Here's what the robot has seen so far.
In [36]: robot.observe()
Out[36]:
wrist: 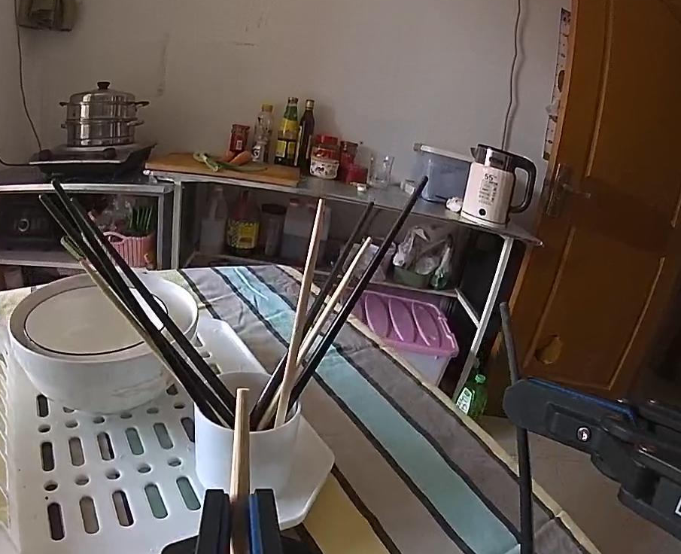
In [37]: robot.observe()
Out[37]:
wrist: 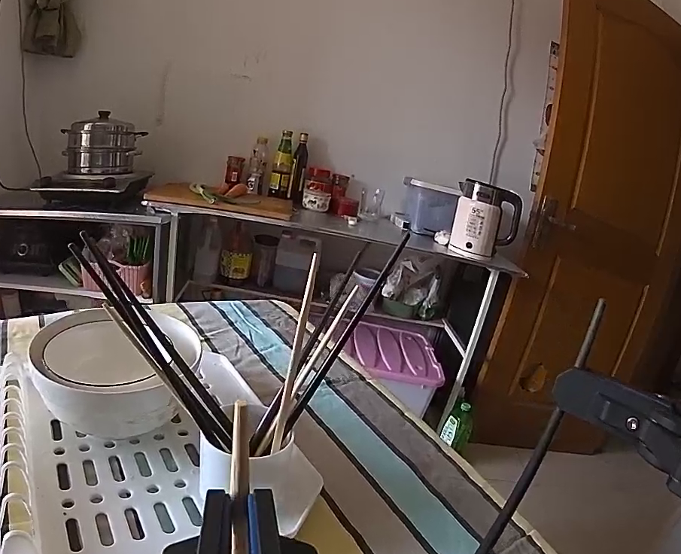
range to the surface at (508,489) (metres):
1.5
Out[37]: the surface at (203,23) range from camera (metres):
1.5
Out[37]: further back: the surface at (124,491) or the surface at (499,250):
surface at (499,250)
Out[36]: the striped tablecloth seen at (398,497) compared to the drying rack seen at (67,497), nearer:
drying rack
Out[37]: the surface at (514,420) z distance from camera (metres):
1.7
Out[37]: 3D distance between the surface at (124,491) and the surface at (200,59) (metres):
1.7
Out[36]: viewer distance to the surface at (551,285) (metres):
1.5
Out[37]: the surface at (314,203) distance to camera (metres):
1.6
